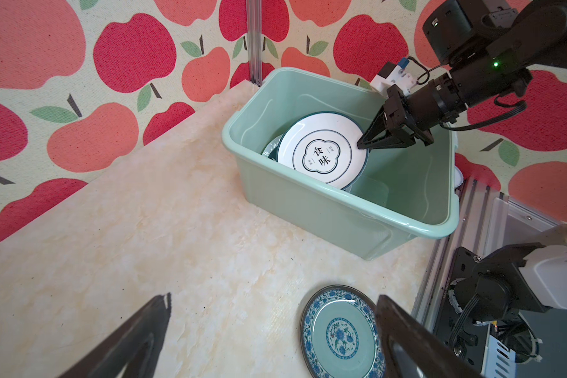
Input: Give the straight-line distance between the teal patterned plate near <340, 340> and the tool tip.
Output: 34 centimeters.
